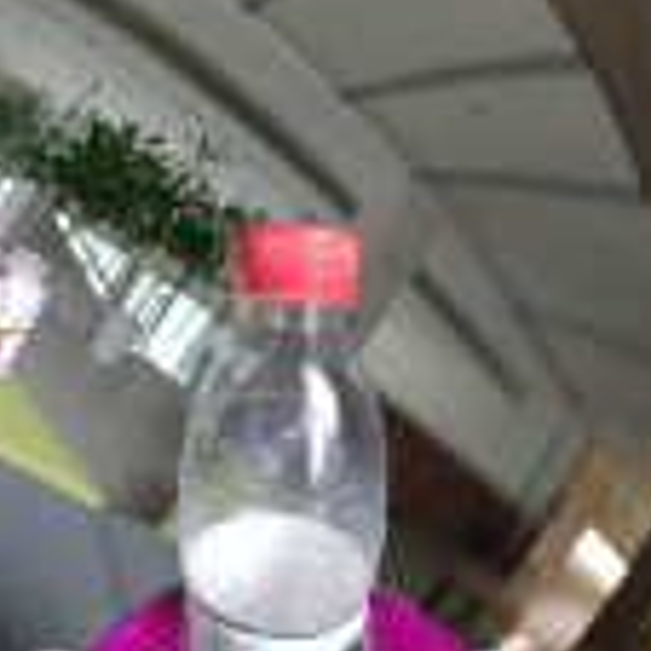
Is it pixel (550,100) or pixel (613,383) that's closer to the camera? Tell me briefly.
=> Closer: pixel (550,100)
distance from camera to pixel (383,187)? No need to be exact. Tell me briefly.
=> Depth: 518 centimeters.
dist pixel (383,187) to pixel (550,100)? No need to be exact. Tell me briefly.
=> roughly 250 centimeters
